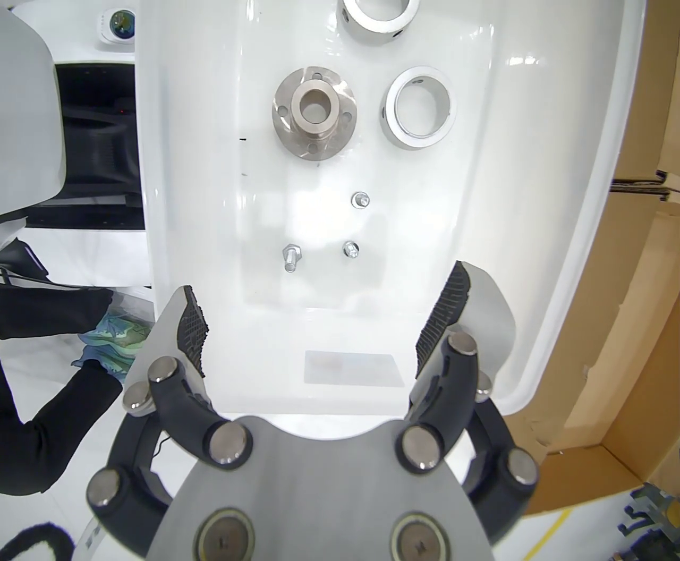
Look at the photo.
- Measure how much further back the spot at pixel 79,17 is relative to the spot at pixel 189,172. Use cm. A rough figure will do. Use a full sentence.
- The camera's distance to the spot at pixel 79,17 is greater than its distance to the spot at pixel 189,172 by 21 cm.
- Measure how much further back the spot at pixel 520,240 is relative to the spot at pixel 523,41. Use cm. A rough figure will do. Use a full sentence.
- The camera's distance to the spot at pixel 520,240 is greater than its distance to the spot at pixel 523,41 by 5 cm.
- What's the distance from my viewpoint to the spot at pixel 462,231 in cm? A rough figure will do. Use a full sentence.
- The z-distance from the camera to the spot at pixel 462,231 is 20 cm.
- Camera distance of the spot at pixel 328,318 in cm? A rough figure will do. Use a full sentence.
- The distance between the lens and the spot at pixel 328,318 is 23 cm.
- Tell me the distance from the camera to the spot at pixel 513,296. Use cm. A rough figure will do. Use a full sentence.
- As far as I can tell, the spot at pixel 513,296 is 23 cm from the camera.
